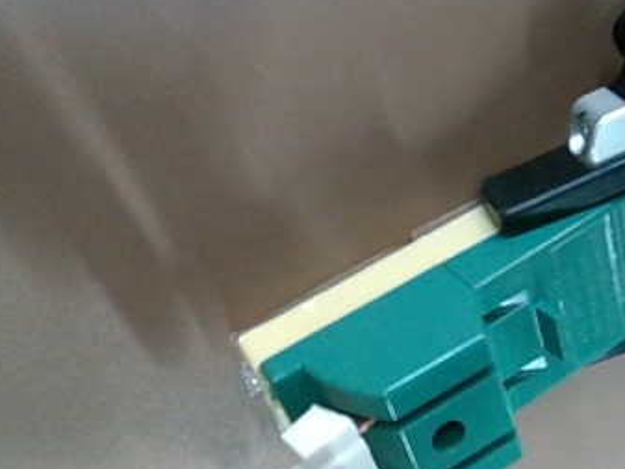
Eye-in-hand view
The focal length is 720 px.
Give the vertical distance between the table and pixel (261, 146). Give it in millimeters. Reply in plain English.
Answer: It's 0 millimeters up.
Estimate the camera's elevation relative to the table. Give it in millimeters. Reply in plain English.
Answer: The camera is at 161 millimeters.
